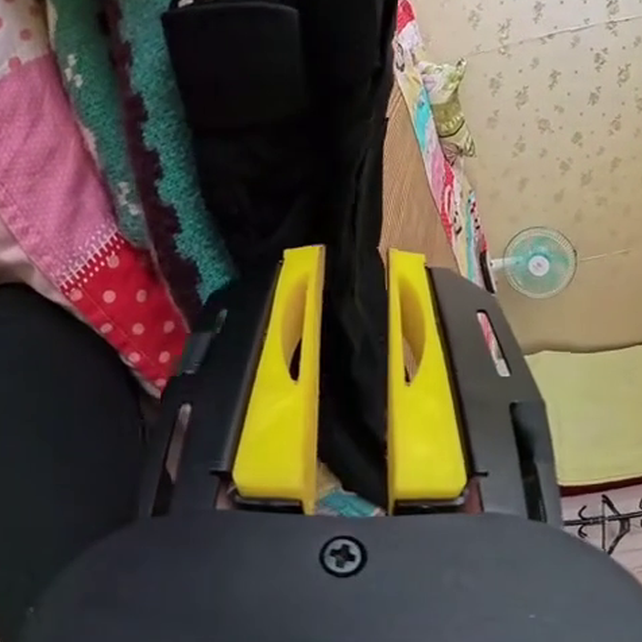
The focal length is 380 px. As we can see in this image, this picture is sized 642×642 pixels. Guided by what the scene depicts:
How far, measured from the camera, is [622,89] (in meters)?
1.179

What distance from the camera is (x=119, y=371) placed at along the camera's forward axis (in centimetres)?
25.8

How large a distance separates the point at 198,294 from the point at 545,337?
2.921 meters

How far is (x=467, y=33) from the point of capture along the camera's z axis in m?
1.270

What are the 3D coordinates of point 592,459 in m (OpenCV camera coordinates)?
(1.718, 0.970, 2.019)

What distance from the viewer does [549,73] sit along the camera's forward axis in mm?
1277

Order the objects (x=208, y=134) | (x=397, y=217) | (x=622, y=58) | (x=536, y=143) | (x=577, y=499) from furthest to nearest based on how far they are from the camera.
1. (x=577, y=499)
2. (x=536, y=143)
3. (x=622, y=58)
4. (x=397, y=217)
5. (x=208, y=134)

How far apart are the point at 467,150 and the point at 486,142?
23.8 centimetres

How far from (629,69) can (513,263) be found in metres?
1.167

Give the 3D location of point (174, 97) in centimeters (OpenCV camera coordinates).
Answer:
(-7.0, -10.0, 14.9)

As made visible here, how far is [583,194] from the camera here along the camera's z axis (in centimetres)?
166.6

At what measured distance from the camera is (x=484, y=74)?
54.81 inches

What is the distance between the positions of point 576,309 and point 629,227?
0.730 m

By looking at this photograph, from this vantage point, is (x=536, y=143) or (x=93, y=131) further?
(x=536, y=143)

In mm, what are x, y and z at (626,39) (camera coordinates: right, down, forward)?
(1335, -1186, 1003)

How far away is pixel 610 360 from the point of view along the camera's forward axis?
2.341 meters

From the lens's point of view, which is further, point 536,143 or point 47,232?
point 536,143

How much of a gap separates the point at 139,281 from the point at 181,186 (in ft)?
0.320

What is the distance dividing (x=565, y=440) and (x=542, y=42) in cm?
234.2

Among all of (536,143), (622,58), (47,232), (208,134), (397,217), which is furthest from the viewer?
(536,143)

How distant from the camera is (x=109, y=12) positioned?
0.442ft

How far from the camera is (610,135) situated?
1368mm

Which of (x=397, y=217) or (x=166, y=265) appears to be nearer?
(x=166, y=265)
